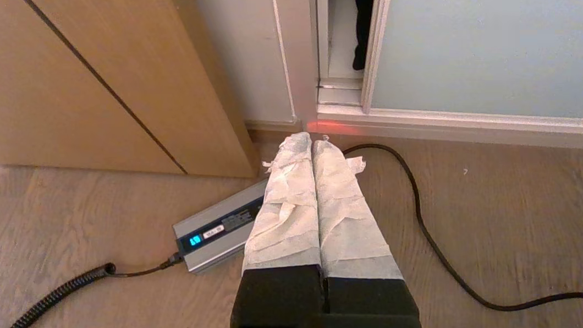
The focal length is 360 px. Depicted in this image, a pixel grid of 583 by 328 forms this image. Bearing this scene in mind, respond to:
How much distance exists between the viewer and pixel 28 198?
0.85m

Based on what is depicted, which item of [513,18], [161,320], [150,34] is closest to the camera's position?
[150,34]

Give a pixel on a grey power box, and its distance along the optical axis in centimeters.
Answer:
(215, 229), 72.6 centimeters

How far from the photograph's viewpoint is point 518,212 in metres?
0.75

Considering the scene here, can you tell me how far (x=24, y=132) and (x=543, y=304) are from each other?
3.393 feet

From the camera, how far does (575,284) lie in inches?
27.19

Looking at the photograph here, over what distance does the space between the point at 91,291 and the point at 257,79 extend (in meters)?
0.57

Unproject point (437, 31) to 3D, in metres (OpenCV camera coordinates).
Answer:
(0.222, -0.204, 0.561)

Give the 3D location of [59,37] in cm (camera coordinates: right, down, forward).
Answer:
(-28.2, -15.4, 42.1)

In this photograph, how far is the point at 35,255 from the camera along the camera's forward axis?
0.79 m

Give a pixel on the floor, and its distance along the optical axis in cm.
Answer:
[499,207], 75.9 cm

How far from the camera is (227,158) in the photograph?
719 mm

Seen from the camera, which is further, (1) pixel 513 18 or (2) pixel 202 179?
(2) pixel 202 179

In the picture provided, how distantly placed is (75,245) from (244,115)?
1.586ft

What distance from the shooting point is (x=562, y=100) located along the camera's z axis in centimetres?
68.9

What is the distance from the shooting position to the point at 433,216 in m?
0.76

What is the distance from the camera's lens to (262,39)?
0.58 metres

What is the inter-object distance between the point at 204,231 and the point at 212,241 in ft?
0.09

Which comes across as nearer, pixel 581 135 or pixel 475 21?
pixel 475 21
